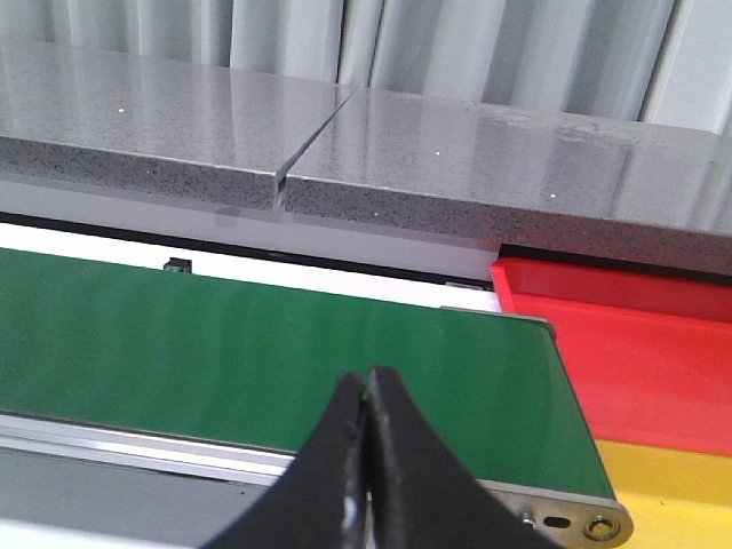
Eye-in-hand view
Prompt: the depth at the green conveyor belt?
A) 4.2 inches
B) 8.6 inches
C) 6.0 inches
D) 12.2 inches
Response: D)

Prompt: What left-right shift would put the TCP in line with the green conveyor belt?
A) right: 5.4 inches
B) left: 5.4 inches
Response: B)

